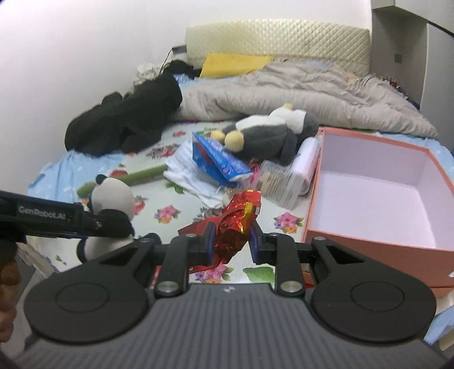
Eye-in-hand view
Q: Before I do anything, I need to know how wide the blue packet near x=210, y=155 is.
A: 72 mm
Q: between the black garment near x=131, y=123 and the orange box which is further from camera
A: the black garment
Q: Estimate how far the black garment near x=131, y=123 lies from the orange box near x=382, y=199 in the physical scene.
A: 807 mm
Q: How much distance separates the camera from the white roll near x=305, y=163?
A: 466 mm
